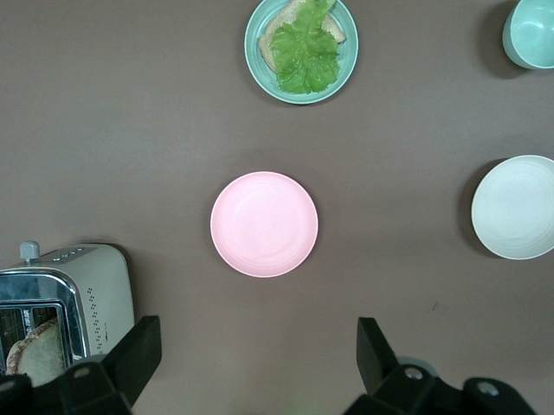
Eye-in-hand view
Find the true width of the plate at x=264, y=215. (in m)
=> ~0.200 metres
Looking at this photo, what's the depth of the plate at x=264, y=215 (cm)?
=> ~64.5 centimetres
